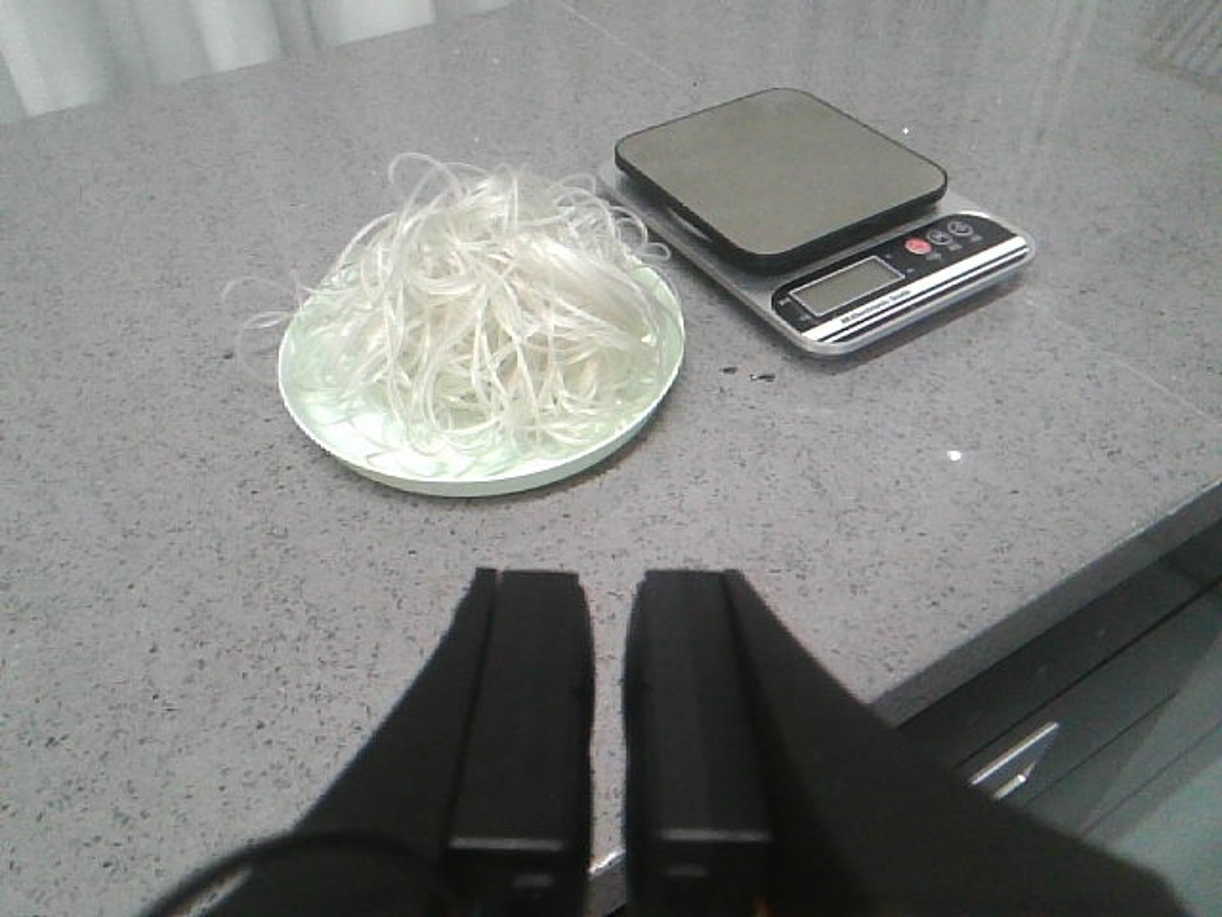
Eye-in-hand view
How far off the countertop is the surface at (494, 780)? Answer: It's 212mm up.
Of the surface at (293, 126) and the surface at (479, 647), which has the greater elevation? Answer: The surface at (479, 647) is higher.
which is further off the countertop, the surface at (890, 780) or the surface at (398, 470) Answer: It's the surface at (890, 780).
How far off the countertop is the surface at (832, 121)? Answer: It's 36mm up.
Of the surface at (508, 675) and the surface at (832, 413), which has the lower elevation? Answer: It's the surface at (832, 413).
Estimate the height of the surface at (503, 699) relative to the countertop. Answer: It's 207mm up.
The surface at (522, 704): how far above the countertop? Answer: It's 207mm up.
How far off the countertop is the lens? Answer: It's 286mm up.
